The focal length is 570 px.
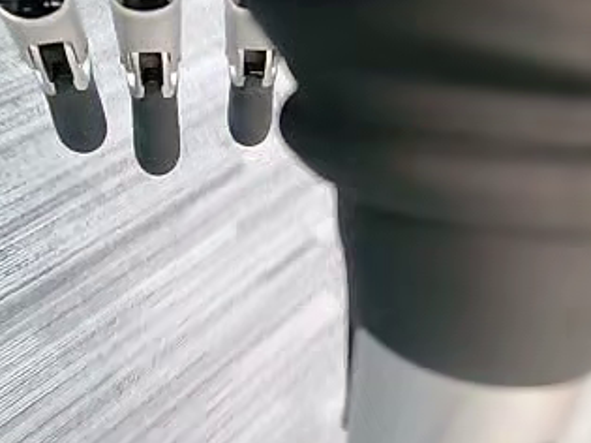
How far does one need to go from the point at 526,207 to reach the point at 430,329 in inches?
0.73

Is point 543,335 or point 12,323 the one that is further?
point 12,323

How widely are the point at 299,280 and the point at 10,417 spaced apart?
36.2cm

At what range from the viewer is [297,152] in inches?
2.75

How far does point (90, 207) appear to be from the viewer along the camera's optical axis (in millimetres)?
551

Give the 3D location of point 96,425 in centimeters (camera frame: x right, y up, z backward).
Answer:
(-19.8, -20.4, -54.0)

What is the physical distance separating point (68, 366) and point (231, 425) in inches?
8.04

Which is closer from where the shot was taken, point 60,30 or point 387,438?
point 387,438

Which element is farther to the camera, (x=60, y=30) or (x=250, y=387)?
(x=250, y=387)

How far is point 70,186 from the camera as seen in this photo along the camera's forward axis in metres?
0.54

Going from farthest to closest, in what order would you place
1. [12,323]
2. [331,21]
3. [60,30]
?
[12,323]
[60,30]
[331,21]

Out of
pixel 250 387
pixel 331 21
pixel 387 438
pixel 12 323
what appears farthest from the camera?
pixel 250 387

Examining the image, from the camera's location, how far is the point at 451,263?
0.07 metres

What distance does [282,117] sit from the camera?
74mm

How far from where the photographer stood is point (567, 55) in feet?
0.18

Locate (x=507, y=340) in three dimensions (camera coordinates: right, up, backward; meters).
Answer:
(0.024, -0.014, -0.071)

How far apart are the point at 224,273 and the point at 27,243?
8.76 inches

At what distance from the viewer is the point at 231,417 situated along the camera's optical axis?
2.088 feet

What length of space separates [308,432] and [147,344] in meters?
0.24

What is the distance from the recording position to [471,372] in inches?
2.90

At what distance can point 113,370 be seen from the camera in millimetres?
554

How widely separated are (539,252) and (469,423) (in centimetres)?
2.5

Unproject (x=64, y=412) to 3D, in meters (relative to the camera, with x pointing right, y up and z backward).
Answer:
(-0.224, -0.186, -0.522)
